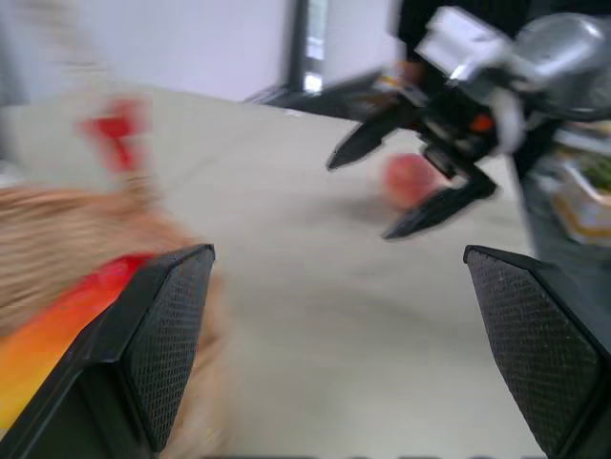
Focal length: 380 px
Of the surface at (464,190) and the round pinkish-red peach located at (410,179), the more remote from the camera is the round pinkish-red peach located at (410,179).
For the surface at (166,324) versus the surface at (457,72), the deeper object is the surface at (457,72).
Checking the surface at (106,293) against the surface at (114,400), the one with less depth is the surface at (114,400).
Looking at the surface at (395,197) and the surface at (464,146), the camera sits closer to the surface at (464,146).
